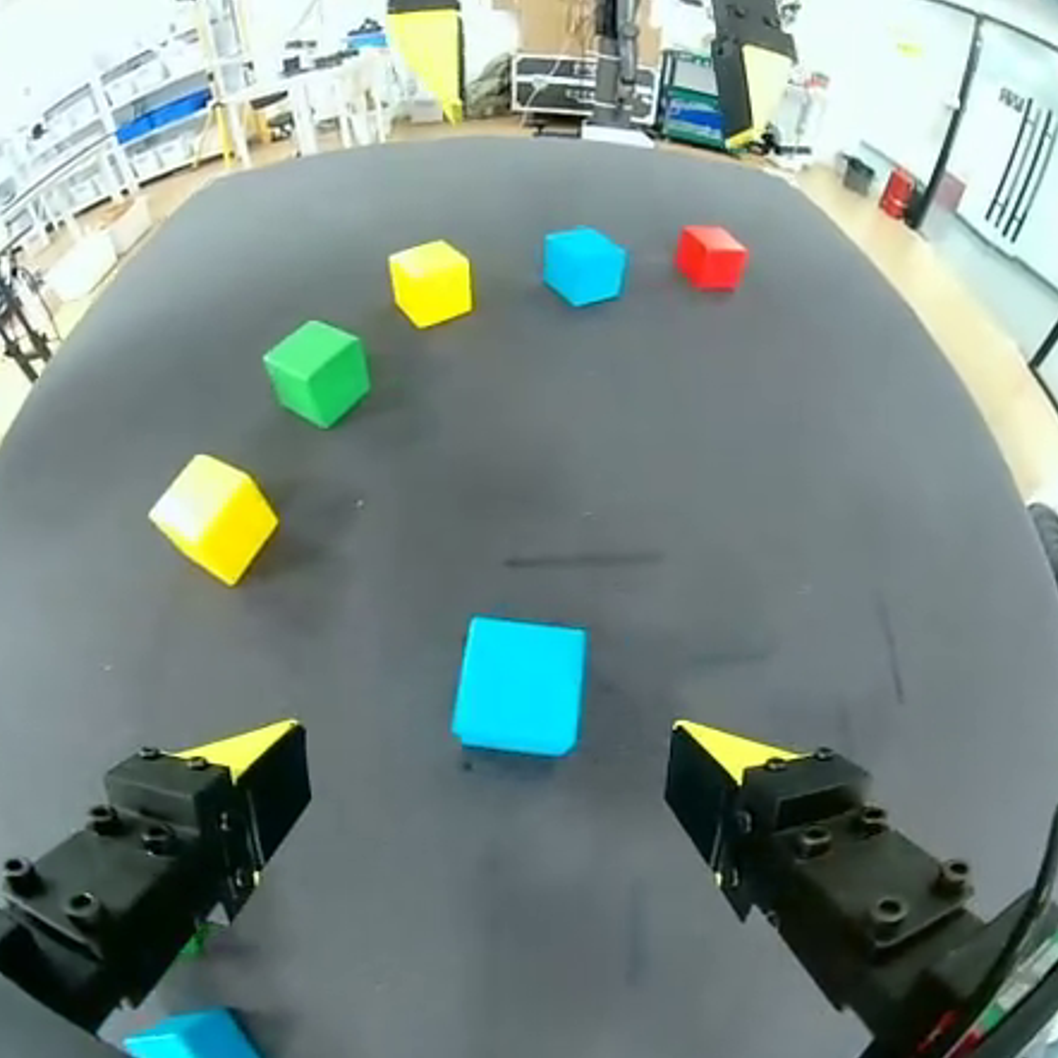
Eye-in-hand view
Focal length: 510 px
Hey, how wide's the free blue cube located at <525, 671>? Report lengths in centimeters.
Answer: 3.0
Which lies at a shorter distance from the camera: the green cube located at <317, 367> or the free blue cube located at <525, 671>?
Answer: free blue cube
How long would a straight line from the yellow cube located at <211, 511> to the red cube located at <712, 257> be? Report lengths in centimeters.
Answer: 28.0
